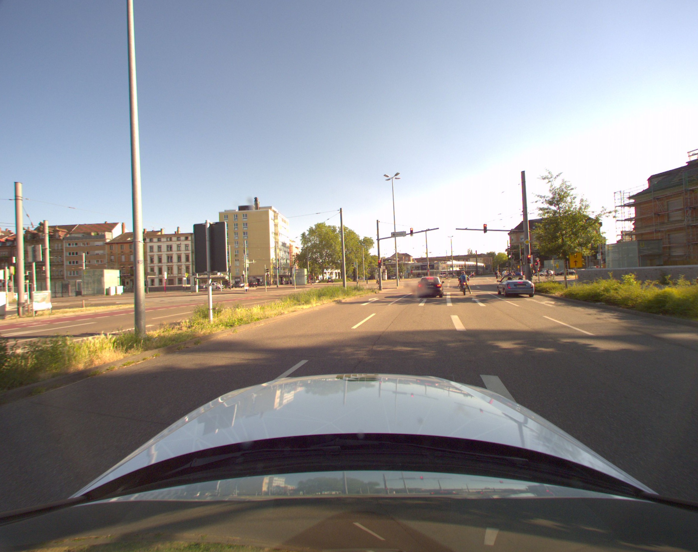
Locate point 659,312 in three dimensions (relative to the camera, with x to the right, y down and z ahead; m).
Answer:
(10.05, 1.24, 8.60)

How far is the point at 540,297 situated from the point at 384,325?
13.3 metres

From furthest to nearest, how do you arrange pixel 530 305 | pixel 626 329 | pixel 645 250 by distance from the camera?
pixel 645 250
pixel 530 305
pixel 626 329

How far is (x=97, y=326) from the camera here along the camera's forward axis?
378 inches

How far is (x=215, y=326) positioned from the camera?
7.86 m

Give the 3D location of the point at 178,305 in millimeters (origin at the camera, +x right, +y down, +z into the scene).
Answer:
(-11971, 2085, 17801)

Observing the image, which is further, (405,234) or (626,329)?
(405,234)

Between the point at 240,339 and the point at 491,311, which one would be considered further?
the point at 491,311

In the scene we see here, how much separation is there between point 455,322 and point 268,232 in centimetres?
7752

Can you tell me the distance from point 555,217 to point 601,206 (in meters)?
2.17

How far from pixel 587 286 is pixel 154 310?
23.5 meters

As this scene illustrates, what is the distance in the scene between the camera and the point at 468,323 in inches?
315

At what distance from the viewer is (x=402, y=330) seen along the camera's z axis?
7.28 metres

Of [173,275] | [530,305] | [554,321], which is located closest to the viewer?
[554,321]

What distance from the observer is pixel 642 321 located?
7.87 metres

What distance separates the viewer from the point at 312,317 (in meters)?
9.84

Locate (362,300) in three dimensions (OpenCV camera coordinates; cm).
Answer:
(53, 158, 1612)

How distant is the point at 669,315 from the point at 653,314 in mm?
392

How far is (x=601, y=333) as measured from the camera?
21.4ft

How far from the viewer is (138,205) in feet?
20.3

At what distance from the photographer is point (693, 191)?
22.6 feet

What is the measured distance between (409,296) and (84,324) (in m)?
16.8

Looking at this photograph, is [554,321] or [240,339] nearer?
[240,339]
